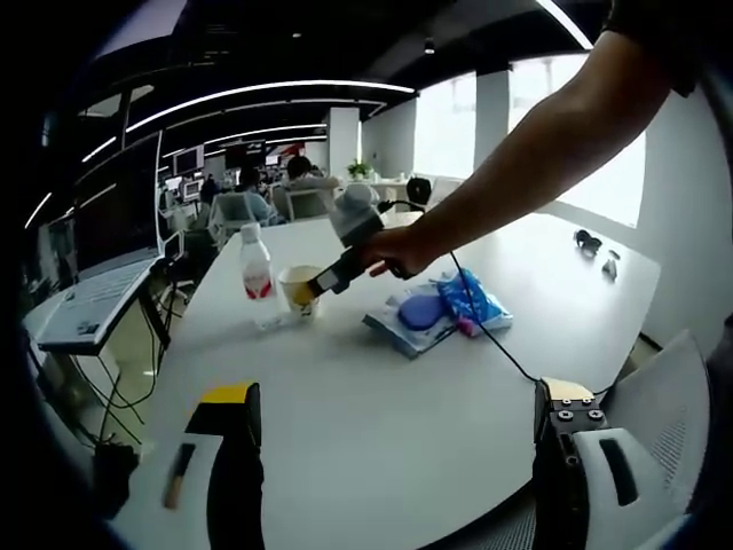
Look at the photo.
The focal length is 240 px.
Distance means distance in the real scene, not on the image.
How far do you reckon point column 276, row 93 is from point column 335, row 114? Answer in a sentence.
The 3D distance between point column 276, row 93 and point column 335, row 114 comes to 1.57 m.

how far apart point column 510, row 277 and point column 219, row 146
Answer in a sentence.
Going straight from point column 510, row 277 to point column 219, row 146 covers 6.50 m.

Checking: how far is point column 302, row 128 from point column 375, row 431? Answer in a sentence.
From point column 302, row 128 to point column 375, row 431 it is 6.66 m.

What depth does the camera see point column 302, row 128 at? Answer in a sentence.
The range from the camera to point column 302, row 128 is 5.01 m.

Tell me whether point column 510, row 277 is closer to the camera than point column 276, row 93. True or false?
true

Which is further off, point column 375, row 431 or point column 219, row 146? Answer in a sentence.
Between point column 375, row 431 and point column 219, row 146, the greater distance from the camera belongs to point column 219, row 146.

